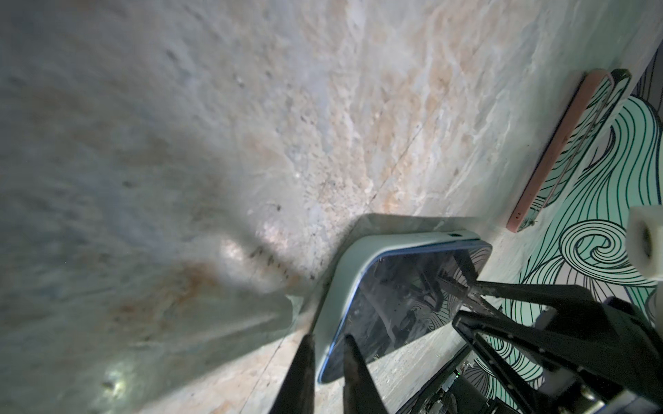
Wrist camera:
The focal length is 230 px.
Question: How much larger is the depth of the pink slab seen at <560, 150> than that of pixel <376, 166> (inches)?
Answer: 5.0 in

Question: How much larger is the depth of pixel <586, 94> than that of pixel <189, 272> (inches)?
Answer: 5.4 in

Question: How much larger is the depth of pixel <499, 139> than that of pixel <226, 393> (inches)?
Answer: 2.2 in

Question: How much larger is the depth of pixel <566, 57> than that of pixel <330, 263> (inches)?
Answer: 2.4 in

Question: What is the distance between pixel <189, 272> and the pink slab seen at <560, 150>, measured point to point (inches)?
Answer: 11.9 in

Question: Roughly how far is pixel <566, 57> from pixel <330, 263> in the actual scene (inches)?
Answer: 8.2 in

